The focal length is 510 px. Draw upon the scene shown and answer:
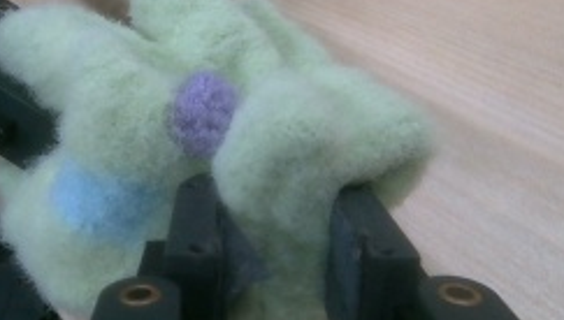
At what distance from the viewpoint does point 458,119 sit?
0.158 m

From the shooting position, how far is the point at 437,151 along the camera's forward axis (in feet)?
0.507

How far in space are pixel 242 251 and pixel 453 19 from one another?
0.126 meters

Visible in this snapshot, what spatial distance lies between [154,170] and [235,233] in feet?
0.106

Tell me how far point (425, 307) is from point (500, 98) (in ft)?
0.349

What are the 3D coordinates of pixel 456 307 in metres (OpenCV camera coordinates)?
(0.022, 0.019, 0.068)

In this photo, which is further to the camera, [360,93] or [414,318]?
[360,93]

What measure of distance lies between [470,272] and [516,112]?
0.050m

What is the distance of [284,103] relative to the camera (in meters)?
0.086

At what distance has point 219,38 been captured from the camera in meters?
0.100

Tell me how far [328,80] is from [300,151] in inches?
0.85

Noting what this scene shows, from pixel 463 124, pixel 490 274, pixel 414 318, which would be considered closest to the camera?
pixel 414 318

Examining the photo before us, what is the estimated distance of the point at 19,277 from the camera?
0.284 m

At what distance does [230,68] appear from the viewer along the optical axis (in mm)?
99

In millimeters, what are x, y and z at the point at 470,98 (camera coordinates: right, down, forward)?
(56, -18, 160)

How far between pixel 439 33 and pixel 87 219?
12.8 centimetres

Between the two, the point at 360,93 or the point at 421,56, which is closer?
the point at 360,93

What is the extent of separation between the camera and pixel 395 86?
0.561 feet

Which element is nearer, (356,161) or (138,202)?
(356,161)

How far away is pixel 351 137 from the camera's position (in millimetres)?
91

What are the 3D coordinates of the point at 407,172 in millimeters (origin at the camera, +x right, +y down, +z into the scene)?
(23, 2, 97)

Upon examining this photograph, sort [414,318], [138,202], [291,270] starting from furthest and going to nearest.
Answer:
1. [138,202]
2. [291,270]
3. [414,318]

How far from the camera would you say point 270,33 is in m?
0.113
